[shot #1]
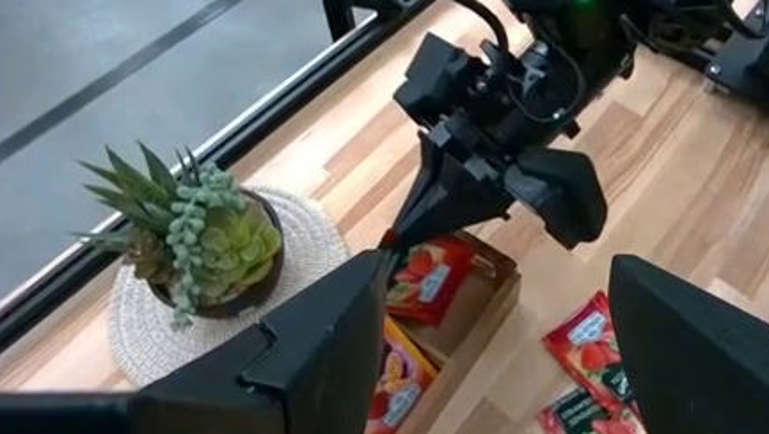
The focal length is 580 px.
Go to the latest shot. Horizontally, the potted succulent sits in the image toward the left.
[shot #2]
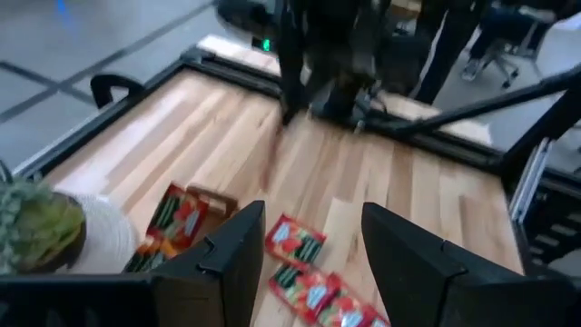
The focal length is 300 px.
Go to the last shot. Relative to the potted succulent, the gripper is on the right.
